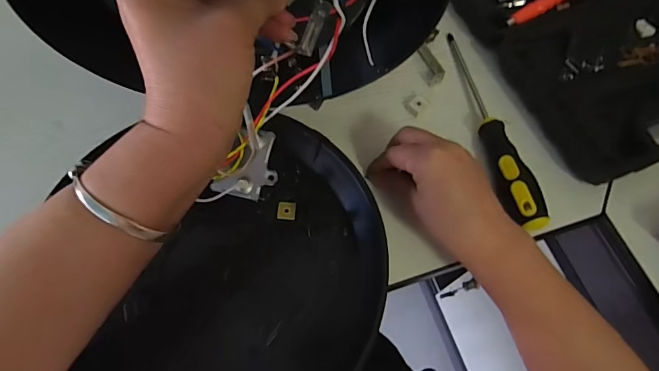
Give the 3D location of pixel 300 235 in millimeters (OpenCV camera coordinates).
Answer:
(-24, 41, 325)

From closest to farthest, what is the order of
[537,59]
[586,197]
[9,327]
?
[9,327], [586,197], [537,59]

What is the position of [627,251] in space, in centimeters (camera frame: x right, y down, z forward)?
(25.0, 5.6, 33.7)

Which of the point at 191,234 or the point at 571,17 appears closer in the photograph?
the point at 191,234

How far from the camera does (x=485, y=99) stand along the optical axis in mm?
397

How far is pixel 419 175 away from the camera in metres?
0.29

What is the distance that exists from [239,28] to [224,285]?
19.9cm

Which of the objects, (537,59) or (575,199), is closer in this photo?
(575,199)

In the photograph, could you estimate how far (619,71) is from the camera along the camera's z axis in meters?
0.41

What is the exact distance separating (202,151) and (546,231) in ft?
0.98

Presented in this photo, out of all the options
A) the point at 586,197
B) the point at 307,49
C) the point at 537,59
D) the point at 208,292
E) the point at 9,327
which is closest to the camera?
the point at 9,327

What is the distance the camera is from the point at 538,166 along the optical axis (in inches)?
14.40

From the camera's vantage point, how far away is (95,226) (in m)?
0.20

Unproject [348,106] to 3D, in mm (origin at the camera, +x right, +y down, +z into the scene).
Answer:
(19, -77, 391)

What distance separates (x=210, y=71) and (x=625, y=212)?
361 mm

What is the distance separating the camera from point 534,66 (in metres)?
0.39

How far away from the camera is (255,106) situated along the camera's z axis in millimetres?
325

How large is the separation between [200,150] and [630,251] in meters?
0.35

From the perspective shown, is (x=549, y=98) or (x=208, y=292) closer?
(x=208, y=292)

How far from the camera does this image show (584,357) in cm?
28.3

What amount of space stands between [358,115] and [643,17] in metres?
0.33

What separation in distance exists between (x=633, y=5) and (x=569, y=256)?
27.8 centimetres

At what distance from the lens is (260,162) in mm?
343
